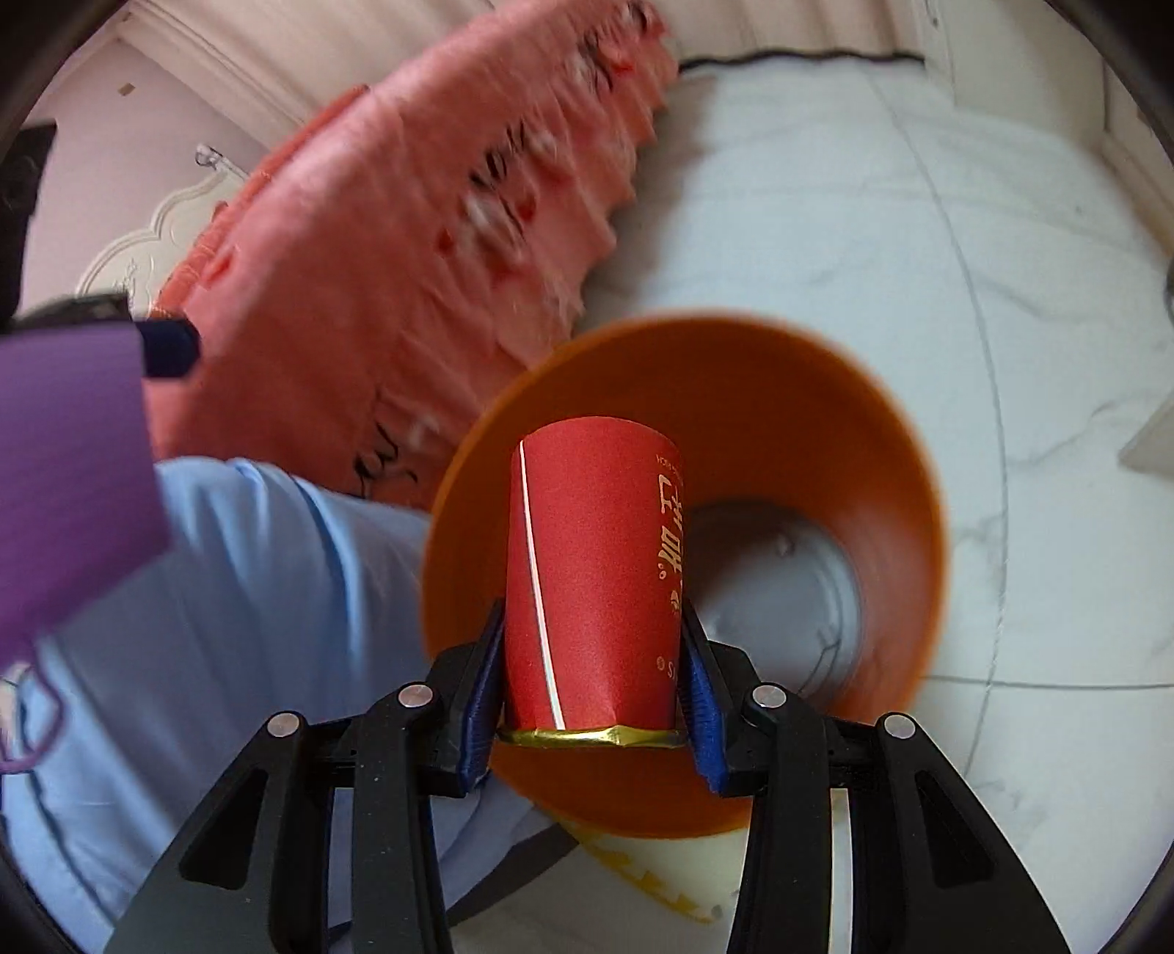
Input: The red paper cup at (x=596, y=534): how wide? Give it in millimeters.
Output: About 43 millimeters, judging by the image.
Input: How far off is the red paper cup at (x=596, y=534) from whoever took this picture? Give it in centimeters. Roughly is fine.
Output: Approximately 11 centimeters.
